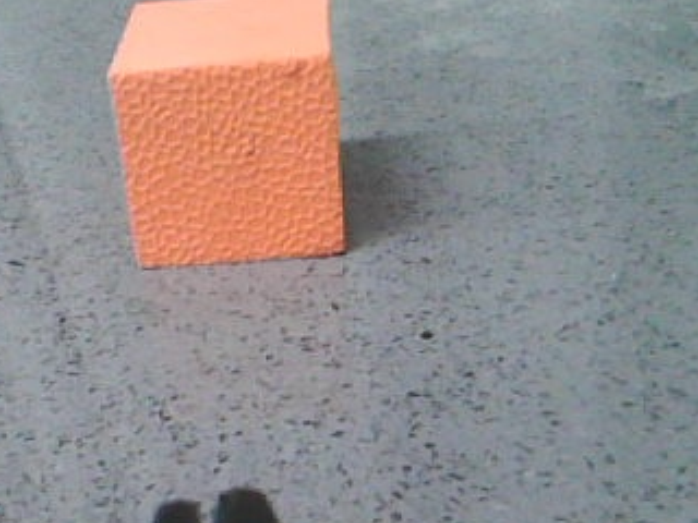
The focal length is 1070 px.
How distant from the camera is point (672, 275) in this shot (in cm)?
28.9

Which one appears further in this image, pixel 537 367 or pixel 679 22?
pixel 679 22

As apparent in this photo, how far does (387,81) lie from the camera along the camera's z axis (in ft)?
1.390

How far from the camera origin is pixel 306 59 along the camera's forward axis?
27.7cm

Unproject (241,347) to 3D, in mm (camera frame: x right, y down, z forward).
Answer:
(-27, 22, 268)

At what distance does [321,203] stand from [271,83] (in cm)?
3.7

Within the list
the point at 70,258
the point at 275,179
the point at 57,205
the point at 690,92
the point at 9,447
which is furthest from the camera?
the point at 690,92

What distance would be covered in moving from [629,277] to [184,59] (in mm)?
128

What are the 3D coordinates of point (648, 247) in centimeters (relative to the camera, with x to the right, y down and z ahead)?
(7.9, -0.4, 30.2)

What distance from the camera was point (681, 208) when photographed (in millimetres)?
320

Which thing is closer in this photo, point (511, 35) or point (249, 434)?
point (249, 434)

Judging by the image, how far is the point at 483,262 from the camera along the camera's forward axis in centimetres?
29.9

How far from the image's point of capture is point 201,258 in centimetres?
30.4

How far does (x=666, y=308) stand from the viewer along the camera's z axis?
27.6 centimetres

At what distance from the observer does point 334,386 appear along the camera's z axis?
0.252 metres

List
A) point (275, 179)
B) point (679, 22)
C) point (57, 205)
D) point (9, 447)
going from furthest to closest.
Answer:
1. point (679, 22)
2. point (57, 205)
3. point (275, 179)
4. point (9, 447)

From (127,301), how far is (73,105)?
0.161 meters

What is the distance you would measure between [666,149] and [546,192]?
0.047 meters

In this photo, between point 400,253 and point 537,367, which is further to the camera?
point 400,253

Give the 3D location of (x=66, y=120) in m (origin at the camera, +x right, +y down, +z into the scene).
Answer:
(-0.110, -0.055, 0.409)

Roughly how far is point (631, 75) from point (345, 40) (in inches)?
4.77

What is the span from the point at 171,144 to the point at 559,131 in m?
0.144

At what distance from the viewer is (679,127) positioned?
0.368 meters
